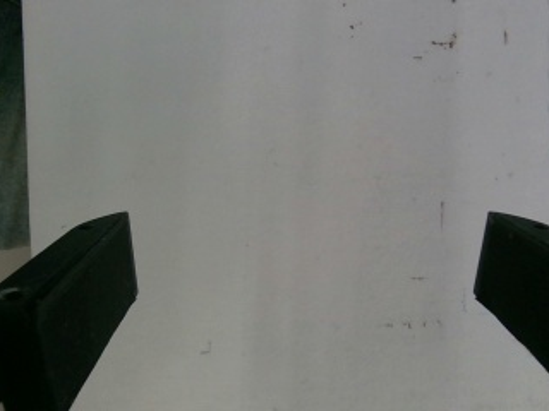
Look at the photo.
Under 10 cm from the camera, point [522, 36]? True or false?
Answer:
False
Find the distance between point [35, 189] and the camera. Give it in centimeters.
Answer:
21.2 cm
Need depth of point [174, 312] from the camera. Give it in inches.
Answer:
8.4 in
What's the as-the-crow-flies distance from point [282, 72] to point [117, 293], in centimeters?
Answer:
16.2 cm
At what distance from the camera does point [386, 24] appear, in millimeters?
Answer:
211 mm
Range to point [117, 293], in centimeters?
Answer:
8.7 cm
